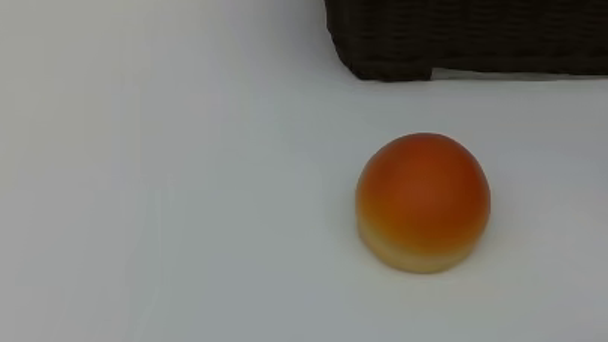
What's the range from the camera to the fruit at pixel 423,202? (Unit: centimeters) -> I'd say 42.4 centimeters.
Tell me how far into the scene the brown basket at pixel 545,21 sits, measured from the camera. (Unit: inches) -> The brown basket at pixel 545,21 sits about 19.0 inches away.
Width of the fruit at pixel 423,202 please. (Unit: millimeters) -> Something like 64 millimeters.
